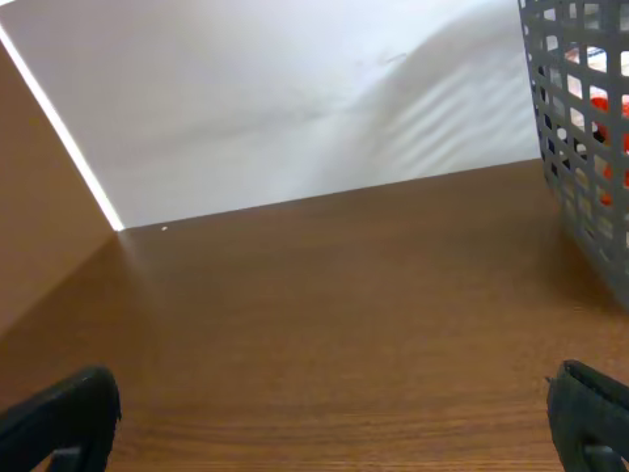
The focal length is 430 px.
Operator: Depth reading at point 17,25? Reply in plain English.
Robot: 61.9 cm or so.
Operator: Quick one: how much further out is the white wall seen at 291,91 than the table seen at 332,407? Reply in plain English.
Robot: The white wall seen at 291,91 is 27.2 cm farther back.
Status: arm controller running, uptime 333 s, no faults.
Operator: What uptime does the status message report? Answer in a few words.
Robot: 333 seconds
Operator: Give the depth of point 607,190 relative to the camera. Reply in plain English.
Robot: I'd estimate 27.4 cm.
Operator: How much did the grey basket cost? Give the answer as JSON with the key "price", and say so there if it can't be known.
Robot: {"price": "can't tell from the photo"}
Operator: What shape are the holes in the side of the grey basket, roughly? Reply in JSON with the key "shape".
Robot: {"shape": "rectangular"}
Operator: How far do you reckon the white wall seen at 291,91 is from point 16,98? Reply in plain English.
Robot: I'd say 39.2 cm.
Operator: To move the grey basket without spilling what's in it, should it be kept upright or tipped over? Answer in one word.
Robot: Upright
